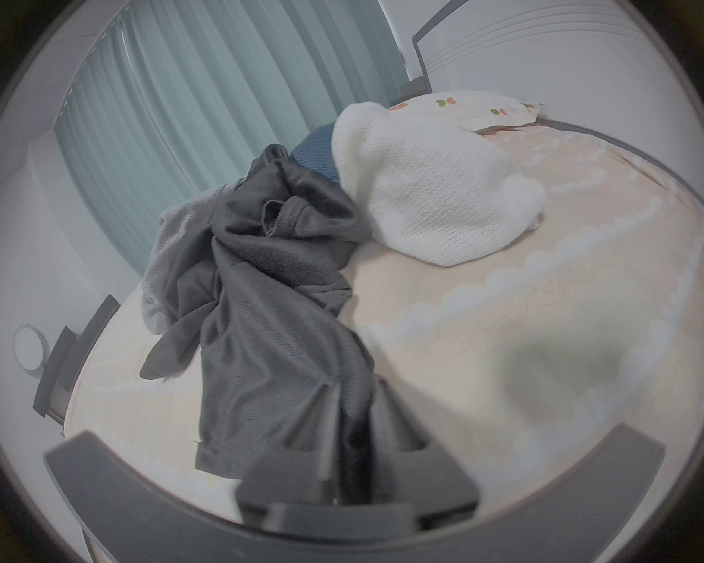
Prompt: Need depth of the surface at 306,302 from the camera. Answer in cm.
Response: 9.7 cm.

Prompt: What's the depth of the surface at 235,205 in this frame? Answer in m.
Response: 0.115 m.

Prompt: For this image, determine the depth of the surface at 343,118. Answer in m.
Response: 0.092 m.

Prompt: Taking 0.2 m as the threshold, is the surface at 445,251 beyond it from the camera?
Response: No.

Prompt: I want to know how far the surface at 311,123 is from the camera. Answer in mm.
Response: 985 mm.

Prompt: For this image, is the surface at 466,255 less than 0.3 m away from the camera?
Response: Yes.

